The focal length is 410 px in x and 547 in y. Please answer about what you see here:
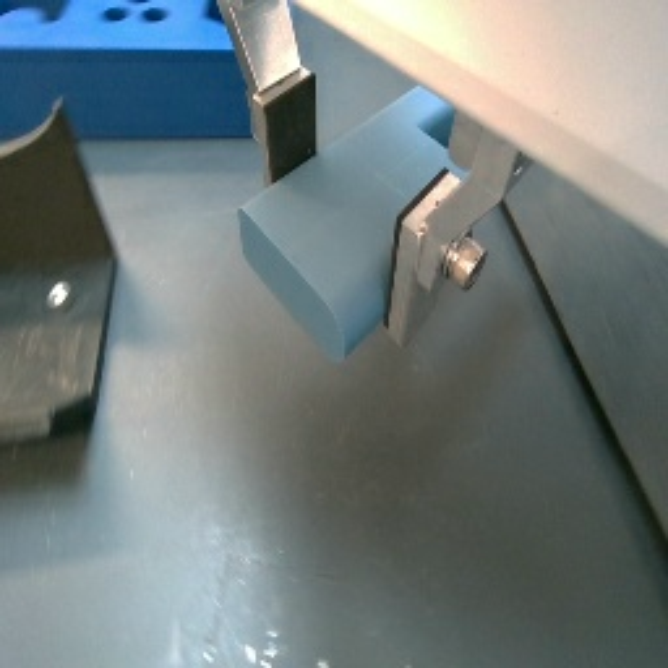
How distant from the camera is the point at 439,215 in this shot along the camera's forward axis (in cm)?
10.6

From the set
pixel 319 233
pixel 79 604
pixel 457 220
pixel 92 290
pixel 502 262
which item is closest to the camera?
pixel 457 220

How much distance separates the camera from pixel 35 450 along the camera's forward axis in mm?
186

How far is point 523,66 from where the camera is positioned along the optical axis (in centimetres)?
6.4

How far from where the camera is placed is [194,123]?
29.4 cm

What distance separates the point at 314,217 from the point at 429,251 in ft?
0.150

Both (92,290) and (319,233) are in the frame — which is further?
(92,290)

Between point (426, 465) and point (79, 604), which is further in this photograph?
point (426, 465)

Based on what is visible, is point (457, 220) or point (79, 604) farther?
point (79, 604)

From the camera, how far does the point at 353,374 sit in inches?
8.42

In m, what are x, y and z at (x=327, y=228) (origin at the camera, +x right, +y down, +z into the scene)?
(0.000, -0.027, 0.138)

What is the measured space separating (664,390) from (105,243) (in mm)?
289

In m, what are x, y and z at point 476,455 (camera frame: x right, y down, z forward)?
(0.072, 0.044, 0.196)

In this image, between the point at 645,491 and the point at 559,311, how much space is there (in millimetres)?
80

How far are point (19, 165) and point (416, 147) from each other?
18.5 centimetres

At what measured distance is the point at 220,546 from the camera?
0.562 feet

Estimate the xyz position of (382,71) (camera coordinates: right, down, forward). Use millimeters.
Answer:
(50, -175, 361)

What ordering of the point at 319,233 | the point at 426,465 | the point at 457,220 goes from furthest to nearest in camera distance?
1. the point at 426,465
2. the point at 319,233
3. the point at 457,220

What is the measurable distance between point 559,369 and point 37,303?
28.3 cm

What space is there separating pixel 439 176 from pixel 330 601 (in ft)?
0.420

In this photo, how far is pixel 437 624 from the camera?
0.530 ft

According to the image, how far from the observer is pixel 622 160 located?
0.058 metres

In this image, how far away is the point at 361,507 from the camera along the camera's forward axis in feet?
0.596
